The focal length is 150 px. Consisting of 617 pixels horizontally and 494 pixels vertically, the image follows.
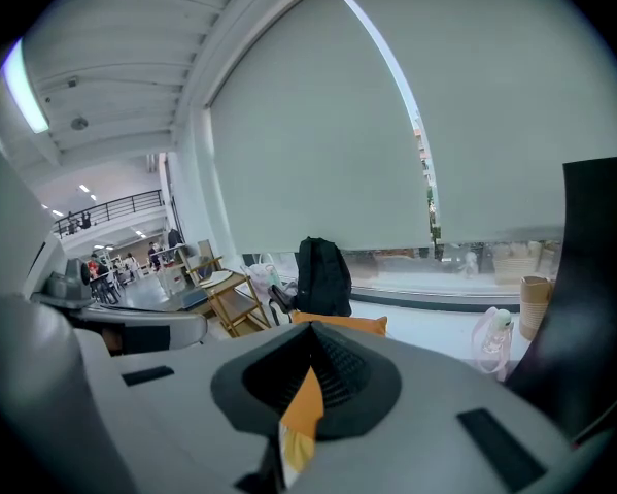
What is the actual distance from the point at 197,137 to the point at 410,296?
2293 mm

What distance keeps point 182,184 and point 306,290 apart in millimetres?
2330

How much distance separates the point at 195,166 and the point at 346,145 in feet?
5.17

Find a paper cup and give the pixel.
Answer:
(537, 302)

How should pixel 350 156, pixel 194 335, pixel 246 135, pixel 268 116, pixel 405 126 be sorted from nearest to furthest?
pixel 194 335 < pixel 405 126 < pixel 350 156 < pixel 268 116 < pixel 246 135

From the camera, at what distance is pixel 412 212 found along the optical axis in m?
0.56

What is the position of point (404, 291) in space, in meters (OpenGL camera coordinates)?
(0.545, -0.256, -0.787)

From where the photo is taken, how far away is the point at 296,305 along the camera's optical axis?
93.8 centimetres

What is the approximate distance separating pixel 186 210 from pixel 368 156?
8.170 ft

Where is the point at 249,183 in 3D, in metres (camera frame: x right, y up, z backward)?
(-0.452, 0.487, -1.108)

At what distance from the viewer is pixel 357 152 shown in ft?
1.95

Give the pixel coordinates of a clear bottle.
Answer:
(492, 337)

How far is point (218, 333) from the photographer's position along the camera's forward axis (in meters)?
1.41

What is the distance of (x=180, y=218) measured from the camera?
8.060 ft

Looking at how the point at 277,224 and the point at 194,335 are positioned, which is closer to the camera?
the point at 194,335

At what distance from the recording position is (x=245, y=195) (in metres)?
1.19

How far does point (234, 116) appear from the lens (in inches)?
39.12

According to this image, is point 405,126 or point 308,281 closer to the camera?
point 405,126

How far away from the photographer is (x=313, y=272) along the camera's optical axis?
0.84 m
